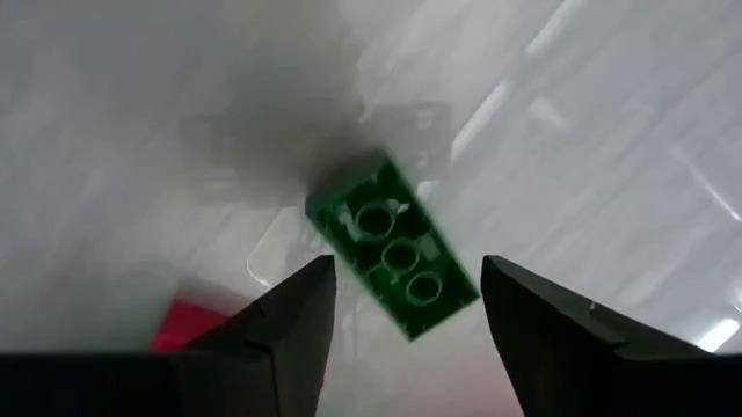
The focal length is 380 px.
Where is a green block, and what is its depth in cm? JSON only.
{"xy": [366, 213], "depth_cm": 11.5}
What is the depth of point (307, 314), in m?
0.077
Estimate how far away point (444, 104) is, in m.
0.130
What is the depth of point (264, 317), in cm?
6.8
